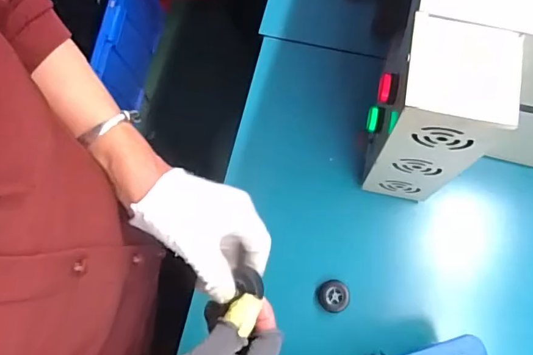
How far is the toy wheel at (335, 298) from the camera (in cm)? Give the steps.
Endpoints: (332, 279), (332, 313)
True span ~ 4.3 cm
Span in pixels = 313 - 279 = 34 px
Focal length ~ 440 px
Depth = focal length * true span / span in pixels = 440 * 4.3 / 34 = 55.6 cm
